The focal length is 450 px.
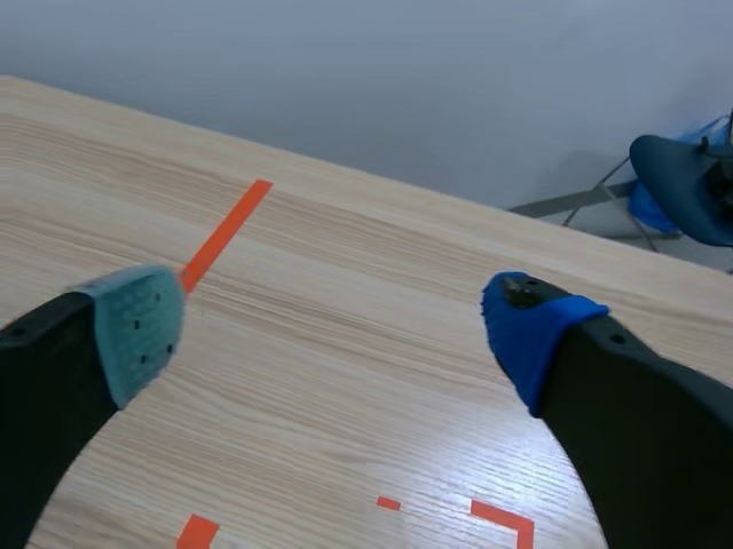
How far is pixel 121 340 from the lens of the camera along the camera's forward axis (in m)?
0.100

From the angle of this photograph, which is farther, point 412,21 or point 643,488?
point 412,21

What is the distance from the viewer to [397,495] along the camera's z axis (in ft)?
0.989

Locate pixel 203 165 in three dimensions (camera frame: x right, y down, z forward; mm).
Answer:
(-188, -119, 494)

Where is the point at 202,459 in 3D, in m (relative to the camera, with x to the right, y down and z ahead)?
(-0.116, 0.127, 0.302)

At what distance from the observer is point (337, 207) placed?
1.560 ft

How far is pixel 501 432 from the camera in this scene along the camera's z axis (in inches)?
13.32

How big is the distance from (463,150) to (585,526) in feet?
3.430

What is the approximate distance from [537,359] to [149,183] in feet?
1.553

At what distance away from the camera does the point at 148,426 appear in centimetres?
31.1

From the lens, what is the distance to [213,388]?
334 mm

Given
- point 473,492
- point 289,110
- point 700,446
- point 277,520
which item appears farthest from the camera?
point 289,110

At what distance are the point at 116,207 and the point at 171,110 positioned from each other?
1.929 feet

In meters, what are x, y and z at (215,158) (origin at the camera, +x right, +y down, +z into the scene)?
(-0.178, -0.129, 0.504)

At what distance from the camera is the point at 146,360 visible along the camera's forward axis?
0.359 feet

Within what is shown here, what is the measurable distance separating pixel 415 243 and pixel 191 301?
217 millimetres

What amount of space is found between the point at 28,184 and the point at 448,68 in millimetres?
844

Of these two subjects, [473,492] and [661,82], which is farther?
[661,82]

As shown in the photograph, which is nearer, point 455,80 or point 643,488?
point 643,488

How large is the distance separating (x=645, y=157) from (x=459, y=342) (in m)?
1.115

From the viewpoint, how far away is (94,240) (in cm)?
41.0

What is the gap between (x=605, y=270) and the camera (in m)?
0.464

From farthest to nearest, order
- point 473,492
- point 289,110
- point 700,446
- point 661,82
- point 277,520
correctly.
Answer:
point 661,82 → point 289,110 → point 473,492 → point 277,520 → point 700,446
